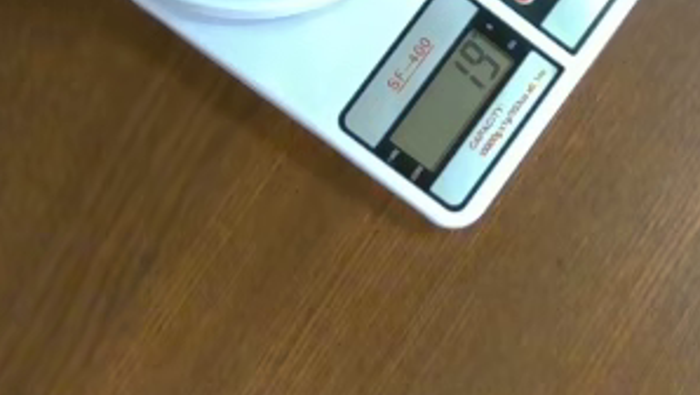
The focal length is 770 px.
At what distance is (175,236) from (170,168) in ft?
0.087

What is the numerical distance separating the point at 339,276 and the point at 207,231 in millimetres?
54

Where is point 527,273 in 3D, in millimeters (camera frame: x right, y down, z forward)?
(68, 29, 287)

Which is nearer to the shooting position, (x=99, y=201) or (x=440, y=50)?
(x=440, y=50)

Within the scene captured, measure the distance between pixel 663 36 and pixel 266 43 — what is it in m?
0.154

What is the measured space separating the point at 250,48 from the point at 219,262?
0.081m

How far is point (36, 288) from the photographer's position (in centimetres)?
30.1

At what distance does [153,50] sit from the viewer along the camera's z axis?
30.9cm

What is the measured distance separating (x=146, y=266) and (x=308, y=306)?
0.064m

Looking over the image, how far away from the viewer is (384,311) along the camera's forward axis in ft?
0.949

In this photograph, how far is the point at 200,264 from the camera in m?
0.297

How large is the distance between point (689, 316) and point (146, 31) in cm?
23.8

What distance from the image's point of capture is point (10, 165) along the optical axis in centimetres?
30.8

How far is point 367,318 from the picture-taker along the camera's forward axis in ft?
0.950

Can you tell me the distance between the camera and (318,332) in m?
0.290

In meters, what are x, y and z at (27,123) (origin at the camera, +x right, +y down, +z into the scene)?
(-0.126, -0.029, 0.310)

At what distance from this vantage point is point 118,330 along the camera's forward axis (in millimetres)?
297

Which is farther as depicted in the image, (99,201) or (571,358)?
(99,201)

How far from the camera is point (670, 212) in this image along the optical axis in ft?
0.934

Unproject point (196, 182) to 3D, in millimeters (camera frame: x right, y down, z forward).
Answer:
(-59, -6, 301)

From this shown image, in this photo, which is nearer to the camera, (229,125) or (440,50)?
(440,50)
